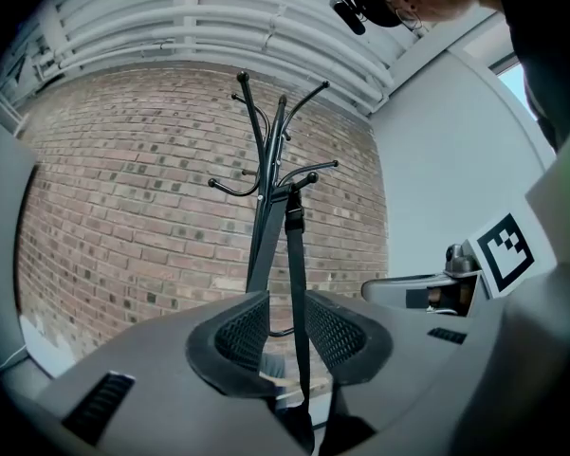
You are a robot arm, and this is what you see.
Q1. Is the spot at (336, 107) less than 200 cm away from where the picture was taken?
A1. yes

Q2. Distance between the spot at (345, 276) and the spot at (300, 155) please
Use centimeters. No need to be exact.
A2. 71 cm

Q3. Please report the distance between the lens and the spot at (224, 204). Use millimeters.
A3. 571 mm

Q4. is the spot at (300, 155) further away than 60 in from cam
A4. no

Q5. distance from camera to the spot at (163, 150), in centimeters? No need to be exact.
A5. 50 cm

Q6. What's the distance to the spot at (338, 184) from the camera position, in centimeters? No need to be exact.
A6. 80 cm

